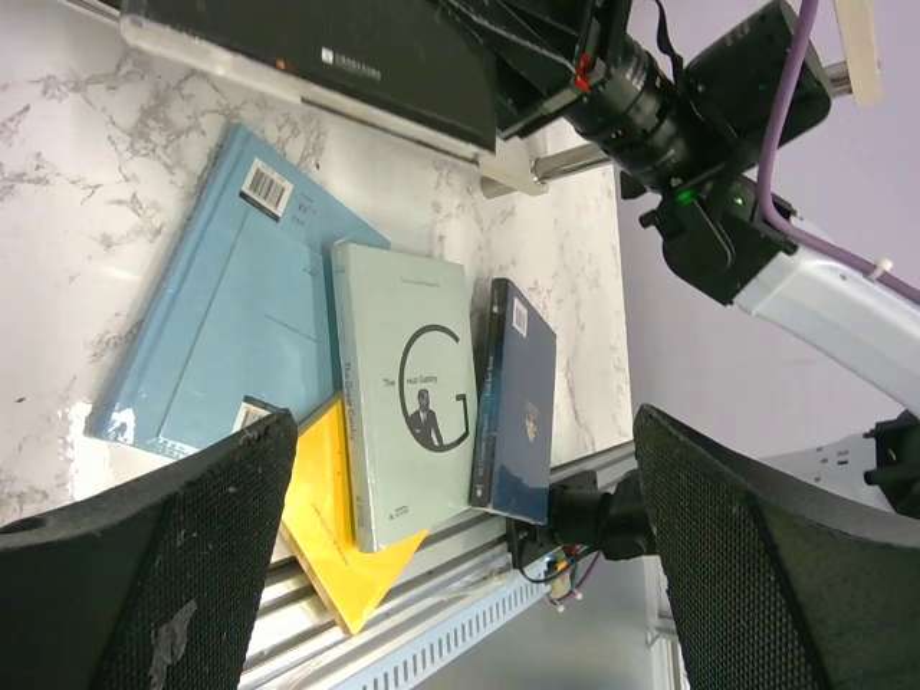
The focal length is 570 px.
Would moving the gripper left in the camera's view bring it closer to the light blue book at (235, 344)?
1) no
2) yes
2) yes
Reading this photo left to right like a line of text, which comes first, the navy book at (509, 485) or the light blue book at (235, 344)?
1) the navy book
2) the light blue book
2) the light blue book
